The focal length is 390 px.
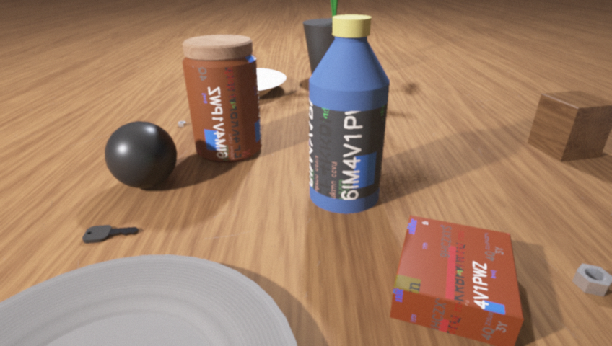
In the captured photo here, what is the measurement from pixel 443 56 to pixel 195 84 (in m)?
0.720

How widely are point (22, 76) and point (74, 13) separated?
1281mm

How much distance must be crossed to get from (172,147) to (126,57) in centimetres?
70.0

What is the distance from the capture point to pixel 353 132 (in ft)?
1.038

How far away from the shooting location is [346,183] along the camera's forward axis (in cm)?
33.9

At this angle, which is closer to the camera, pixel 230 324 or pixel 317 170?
pixel 230 324

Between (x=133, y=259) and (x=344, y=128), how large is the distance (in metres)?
0.186

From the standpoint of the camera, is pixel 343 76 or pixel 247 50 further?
pixel 247 50

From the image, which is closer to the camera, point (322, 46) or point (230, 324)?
point (230, 324)

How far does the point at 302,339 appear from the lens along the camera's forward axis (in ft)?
0.775

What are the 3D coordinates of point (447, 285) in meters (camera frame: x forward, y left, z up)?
(0.237, -0.086, -0.069)

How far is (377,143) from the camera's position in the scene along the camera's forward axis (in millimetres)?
331

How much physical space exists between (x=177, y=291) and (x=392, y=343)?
0.140 meters

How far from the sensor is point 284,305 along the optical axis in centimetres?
25.9

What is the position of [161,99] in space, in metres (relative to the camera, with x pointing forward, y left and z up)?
(0.658, 0.244, 0.125)

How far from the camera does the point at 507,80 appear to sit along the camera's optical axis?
745 mm

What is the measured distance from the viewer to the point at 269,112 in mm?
594

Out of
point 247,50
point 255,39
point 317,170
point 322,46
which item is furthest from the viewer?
point 255,39

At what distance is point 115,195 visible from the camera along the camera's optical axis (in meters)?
0.384

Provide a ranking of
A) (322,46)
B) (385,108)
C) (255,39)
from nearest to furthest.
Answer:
(385,108) < (322,46) < (255,39)

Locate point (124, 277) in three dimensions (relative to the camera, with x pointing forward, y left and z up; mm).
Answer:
(266, 124, -72)

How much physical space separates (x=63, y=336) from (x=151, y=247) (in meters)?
0.090

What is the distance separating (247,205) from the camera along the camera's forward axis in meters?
0.367
